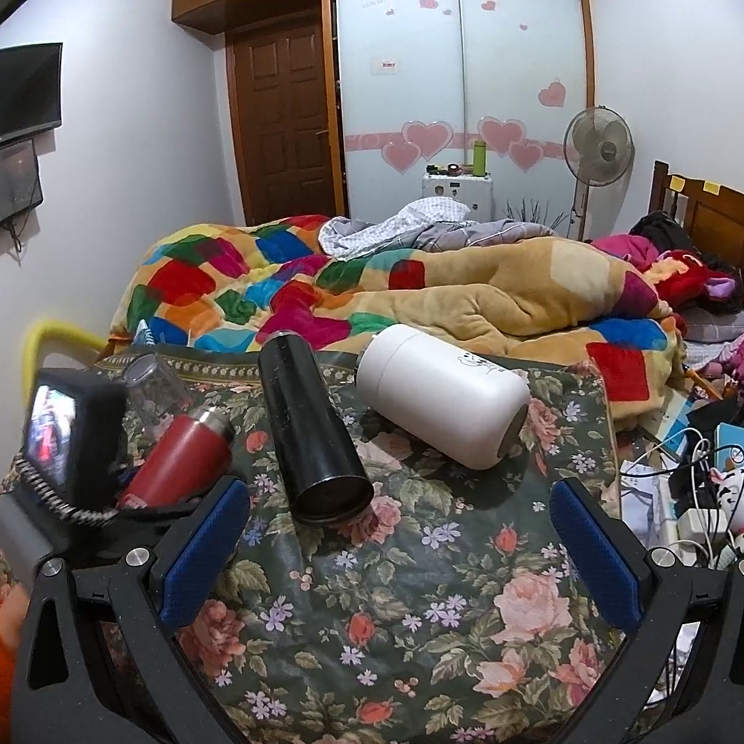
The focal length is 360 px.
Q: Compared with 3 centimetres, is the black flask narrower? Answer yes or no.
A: no
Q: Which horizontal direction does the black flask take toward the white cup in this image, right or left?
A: right
